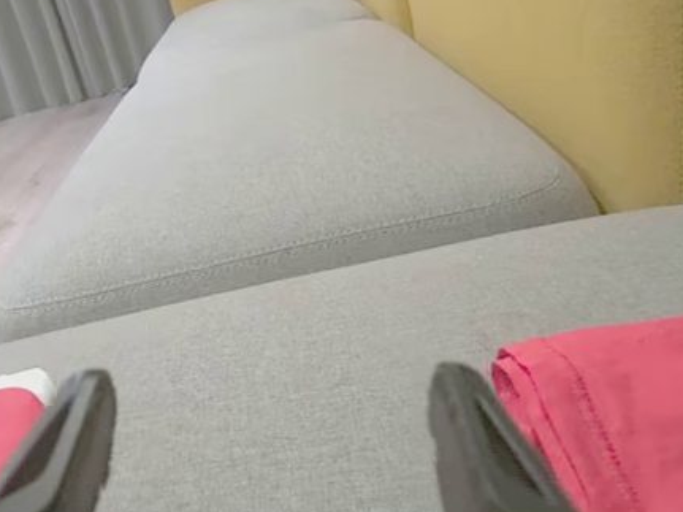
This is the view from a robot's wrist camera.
Query: How big is the depth gap between the spot at pixel [295, 32] and the spot at pixel [411, 229]? Use mm.
Result: 846 millimeters
Query: Please tell me whether the spot at pixel [289, 385] or the spot at pixel [165, 352] is farther from the camera.
Result: the spot at pixel [165, 352]
Query: How much distance separates the camera from the spot at pixel [97, 18]? Use mm.
Result: 3607 millimeters
